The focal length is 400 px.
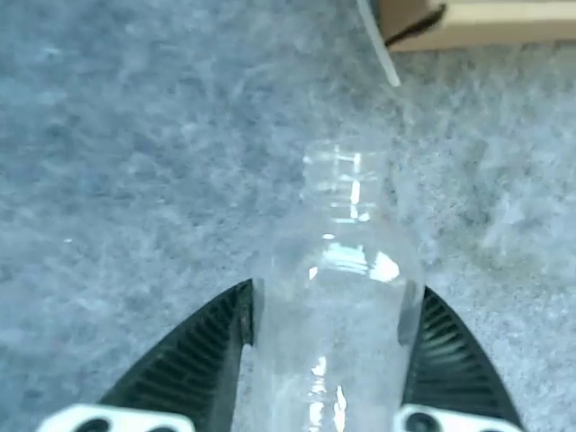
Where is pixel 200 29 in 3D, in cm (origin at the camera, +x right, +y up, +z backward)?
(-3.3, 6.4, -13.9)

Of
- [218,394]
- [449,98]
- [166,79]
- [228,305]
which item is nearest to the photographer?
[218,394]

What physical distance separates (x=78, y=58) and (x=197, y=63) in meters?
0.038

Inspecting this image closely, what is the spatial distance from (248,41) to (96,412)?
0.121 meters

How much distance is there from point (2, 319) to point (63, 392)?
3.3 cm

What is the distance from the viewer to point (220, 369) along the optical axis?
0.092 m

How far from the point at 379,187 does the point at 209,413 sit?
103 mm

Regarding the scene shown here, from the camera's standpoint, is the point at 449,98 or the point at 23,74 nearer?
the point at 23,74

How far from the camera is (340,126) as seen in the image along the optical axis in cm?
15.3

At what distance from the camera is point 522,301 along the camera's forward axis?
0.588 ft

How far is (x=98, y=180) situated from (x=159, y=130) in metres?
0.027

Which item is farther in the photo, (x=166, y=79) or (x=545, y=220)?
(x=545, y=220)

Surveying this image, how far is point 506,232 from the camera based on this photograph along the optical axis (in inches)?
6.83

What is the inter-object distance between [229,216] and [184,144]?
30 millimetres

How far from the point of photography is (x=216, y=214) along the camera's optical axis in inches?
5.81

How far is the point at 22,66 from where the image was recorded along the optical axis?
130mm

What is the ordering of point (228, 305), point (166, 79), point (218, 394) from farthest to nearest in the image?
1. point (166, 79)
2. point (228, 305)
3. point (218, 394)

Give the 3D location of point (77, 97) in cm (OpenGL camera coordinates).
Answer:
(-7.3, 3.9, -13.4)

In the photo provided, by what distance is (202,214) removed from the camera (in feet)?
0.481

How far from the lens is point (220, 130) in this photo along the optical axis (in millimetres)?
144

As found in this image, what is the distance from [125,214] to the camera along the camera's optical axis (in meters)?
0.141

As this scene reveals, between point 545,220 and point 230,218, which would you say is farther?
point 545,220

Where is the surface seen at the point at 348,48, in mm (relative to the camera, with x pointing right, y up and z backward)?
(19, 62, -150)
